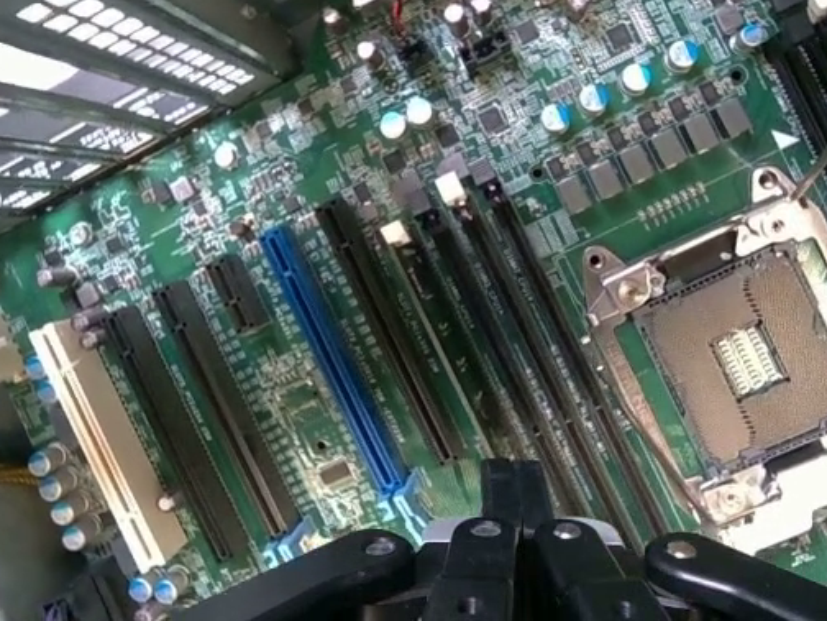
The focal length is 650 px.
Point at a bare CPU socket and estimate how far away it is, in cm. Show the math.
Pixel: (750, 367)
Edges: (709, 277), (791, 449)
Span in pixels = √((791 - 709)² + (449 - 277)²) = 191 px
Physical span ≈ 5.8 cm
Distance = focal length · physical span / span in pixels = 650 · 5.8 / 191 = 19.7 cm
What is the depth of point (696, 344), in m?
0.197
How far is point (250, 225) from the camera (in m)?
0.213
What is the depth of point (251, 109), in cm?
21.2
